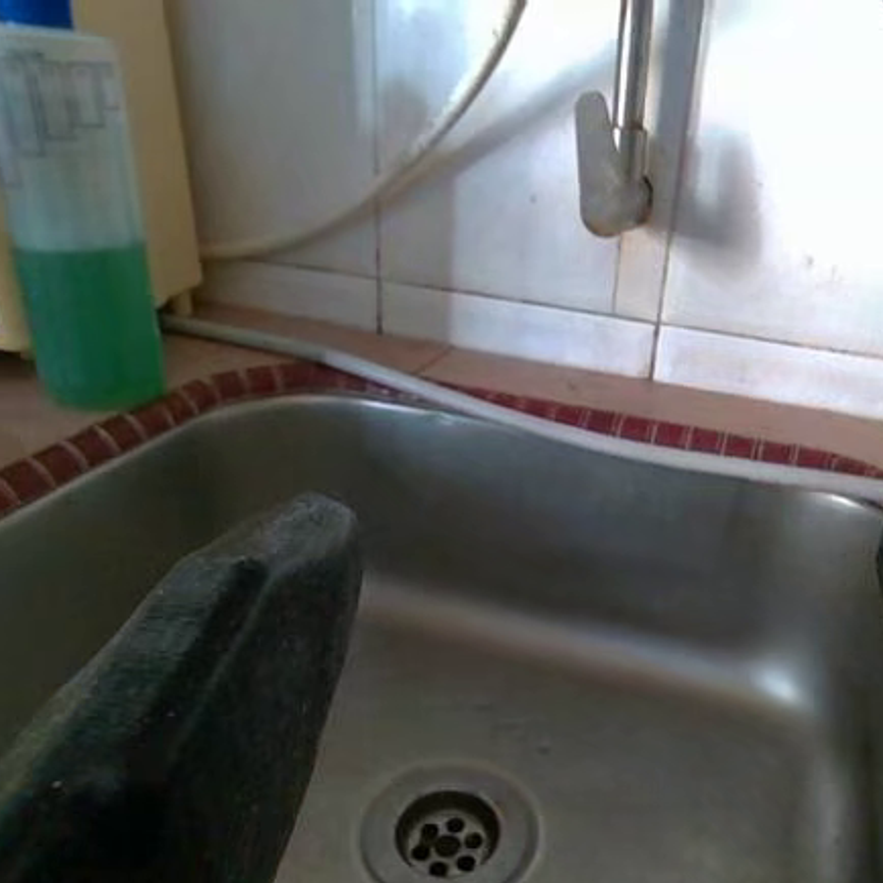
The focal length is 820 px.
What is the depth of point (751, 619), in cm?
43.7
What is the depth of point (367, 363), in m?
0.466
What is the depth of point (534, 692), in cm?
46.2
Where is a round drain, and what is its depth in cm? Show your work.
Pixel: (446, 839)
Edge pixels: (361, 837), (534, 837)
Size in the image = 534 − 361 = 173 px
Physical size ≈ 8.2 cm
Depth = focal length × physical size ÷ size in the image = 820 × 8.2 ÷ 173 = 38.9 cm
